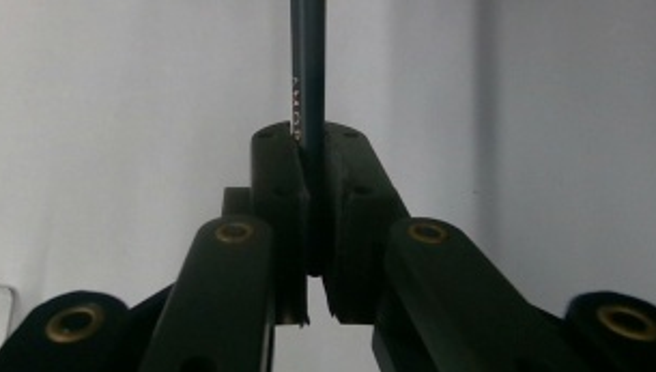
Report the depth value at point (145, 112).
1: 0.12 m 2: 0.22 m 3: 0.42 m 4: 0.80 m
2: 0.22 m
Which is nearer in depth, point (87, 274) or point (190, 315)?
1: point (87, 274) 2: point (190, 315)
2: point (190, 315)
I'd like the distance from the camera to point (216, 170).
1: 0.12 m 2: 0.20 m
2: 0.20 m
